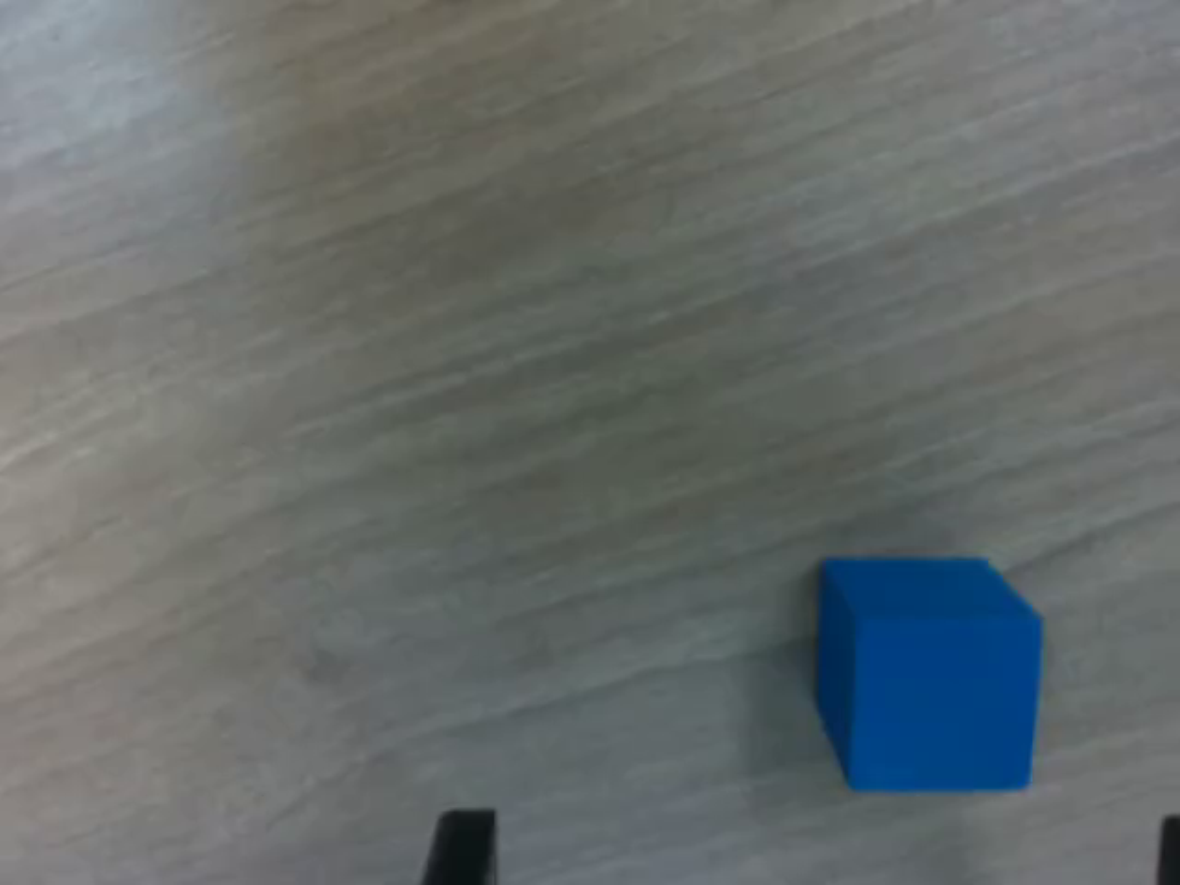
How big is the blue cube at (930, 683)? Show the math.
Real size ≈ 3.5 cm
Opposite edges: (930, 557), (930, 790)
Size in pixels = 790 - 557 = 233 px
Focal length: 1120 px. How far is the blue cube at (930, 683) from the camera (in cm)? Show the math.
Distance = focal length × real size / size in pixels = 1120 × 3.5 / 233 = 16.8 cm
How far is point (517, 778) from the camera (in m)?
0.189
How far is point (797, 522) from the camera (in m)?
0.177
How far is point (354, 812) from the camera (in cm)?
19.2
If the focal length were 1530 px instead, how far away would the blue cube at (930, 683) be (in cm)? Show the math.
Distance = focal length × real size / size in pixels = 1530 × 3.5 / 233 = 23.0 cm
